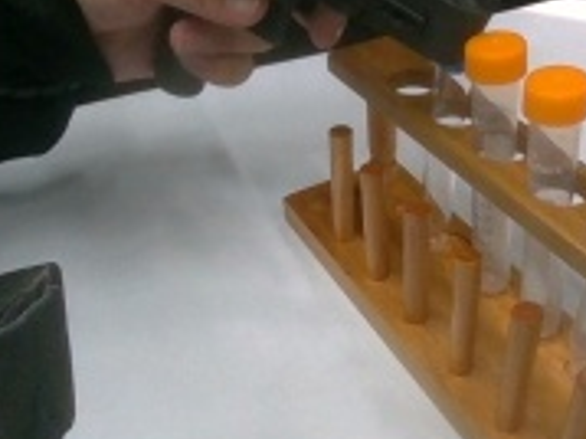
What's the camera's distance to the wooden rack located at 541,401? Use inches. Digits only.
10.0
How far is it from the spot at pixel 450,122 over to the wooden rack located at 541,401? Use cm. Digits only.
11.6
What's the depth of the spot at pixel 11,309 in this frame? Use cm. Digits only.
7.9
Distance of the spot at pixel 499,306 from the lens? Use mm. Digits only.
294
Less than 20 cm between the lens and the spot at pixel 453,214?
No
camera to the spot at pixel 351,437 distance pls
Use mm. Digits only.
268
